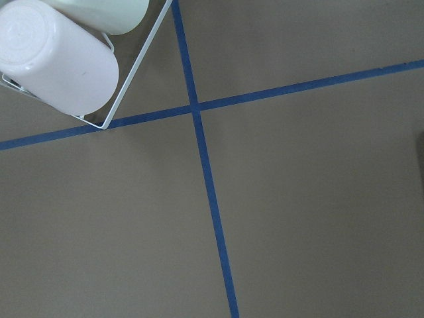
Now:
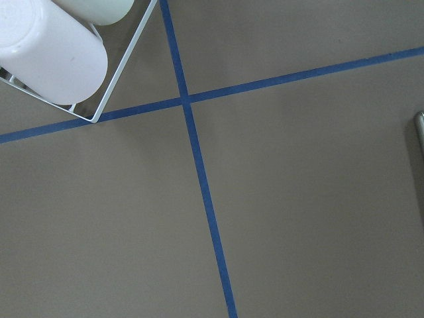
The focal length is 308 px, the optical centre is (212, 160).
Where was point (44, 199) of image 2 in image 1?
[54, 204]
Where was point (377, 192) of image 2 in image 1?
[387, 204]
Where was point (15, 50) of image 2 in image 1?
[28, 67]
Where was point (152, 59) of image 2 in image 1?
[163, 66]
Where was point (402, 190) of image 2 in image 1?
[412, 203]
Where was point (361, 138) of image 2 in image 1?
[372, 150]
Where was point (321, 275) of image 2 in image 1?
[327, 286]
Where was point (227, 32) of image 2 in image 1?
[239, 39]
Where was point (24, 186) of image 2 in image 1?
[34, 191]
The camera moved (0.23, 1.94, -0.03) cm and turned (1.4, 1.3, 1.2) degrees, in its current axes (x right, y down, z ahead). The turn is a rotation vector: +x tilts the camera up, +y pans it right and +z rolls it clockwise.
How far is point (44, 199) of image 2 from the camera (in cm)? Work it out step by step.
Match in image 1: (54, 204)
Lens distortion: small
Without the rotation = (54, 204) rotated by (-1.4, -1.3, -1.2) degrees = (45, 216)
Shift in y = 216 - 199 = 17 px
Pixels from centre = 216 - 160 = 56 px
Depth = (focal length × move down - pixels from centre × move ahead) / shift = (308 × 1.94 - 56 × (-0.03)) / 17 = (597.52 - (-1.68)) / 17 = 599.2 / 17 = 35.2 cm
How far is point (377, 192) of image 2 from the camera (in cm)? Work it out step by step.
Match in image 1: (387, 204)
Lens distortion: small
Without the rotation = (387, 204) rotated by (-1.4, -1.3, -1.2) degrees = (379, 208)
Shift in y = 208 - 192 = 16 px
Pixels from centre = 208 - 160 = 48 px
Depth = (focal length × move down - pixels from centre × move ahead) / shift = (308 × 1.94 - 48 × (-0.03)) / 16 = (597.52 - (-1.44)) / 16 = 598.96 / 16 = 37.4 cm
